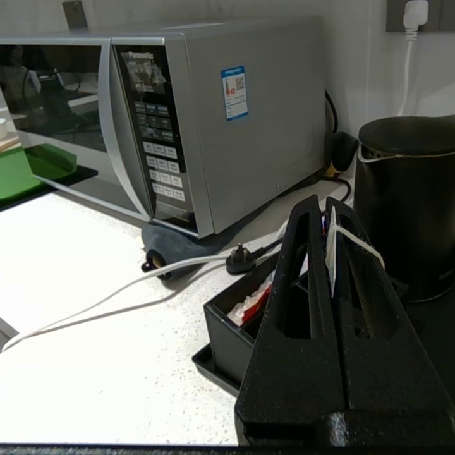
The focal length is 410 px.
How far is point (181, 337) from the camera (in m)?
0.449
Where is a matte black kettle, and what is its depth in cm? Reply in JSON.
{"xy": [416, 168], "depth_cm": 39.6}
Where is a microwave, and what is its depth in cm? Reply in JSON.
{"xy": [181, 105], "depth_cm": 47.9}
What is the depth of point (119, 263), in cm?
58.2
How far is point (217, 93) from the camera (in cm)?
51.6
